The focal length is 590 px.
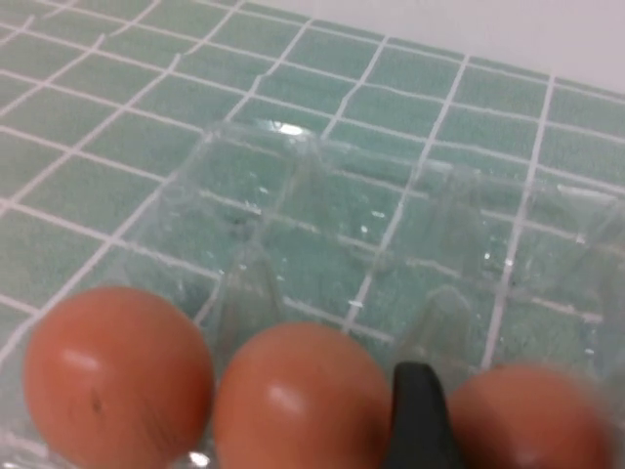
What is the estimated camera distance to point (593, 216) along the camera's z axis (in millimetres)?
254

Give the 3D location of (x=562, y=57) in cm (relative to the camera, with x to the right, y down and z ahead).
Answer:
(14.3, -10.2, 32.8)

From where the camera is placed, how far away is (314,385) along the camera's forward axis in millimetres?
126

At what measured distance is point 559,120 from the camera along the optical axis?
30.6 cm

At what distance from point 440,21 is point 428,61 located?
24 millimetres

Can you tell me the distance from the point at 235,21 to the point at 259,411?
0.294 meters

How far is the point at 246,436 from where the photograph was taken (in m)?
0.126

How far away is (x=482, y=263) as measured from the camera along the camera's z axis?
0.750ft

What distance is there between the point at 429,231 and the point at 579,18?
16.3 cm

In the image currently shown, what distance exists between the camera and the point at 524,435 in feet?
0.400

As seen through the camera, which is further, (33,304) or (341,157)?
(341,157)

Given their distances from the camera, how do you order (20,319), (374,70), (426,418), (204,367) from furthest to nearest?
(374,70) > (20,319) > (204,367) > (426,418)

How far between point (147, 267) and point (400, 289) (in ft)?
0.307

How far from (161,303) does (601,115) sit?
263 mm

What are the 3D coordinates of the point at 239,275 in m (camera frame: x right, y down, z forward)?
(-0.024, 0.013, 0.217)

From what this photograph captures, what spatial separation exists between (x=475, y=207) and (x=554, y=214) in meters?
0.034

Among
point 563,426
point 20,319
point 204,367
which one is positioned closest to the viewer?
point 563,426

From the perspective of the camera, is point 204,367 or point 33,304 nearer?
point 204,367

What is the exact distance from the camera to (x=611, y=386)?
19.4cm

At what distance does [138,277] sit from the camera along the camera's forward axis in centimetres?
21.4

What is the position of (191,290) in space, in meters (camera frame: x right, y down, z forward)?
(-0.040, 0.018, 0.211)

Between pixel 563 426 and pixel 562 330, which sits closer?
pixel 563 426

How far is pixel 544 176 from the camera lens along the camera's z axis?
0.889ft
